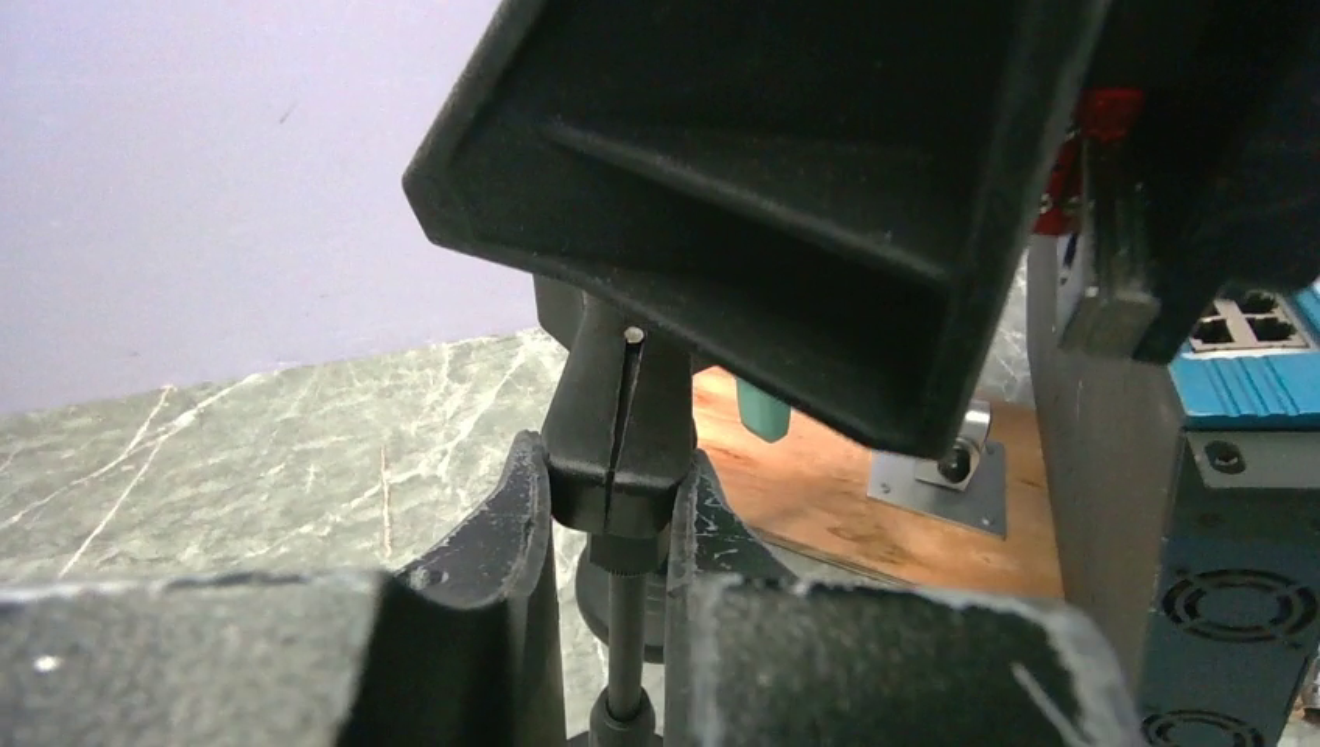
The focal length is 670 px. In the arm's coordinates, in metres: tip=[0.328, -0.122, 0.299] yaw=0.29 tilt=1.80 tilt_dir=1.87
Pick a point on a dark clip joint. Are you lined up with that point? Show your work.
Dark clip joint: at (620, 452)
Going straight down, the gripper lands at: (630, 456)
Offset right in the picture ≈ -0.002 m
Offset up in the picture ≈ -0.023 m
Picture right, in the arm's axes = (cos(yaw), sin(yaw)) = (cos(0.29), sin(0.29)) = (0.958, 0.286)
Picture up, in the arm's axes = (-sin(yaw), cos(yaw)) = (-0.286, 0.958)
Move = offset right × picture right + offset up × picture up = -0.002 × (0.958, 0.286) + (-0.023) × (-0.286, 0.958) = (0.005, -0.023) m
Goal = tip + move = (0.328, -0.122) + (0.005, -0.023) = (0.333, -0.145) m
Length of the move = √(0.005² + (-0.023)²) = 0.024 m
Lined up (within 0.02 m)? 0.024 ≥ 0.02, so no
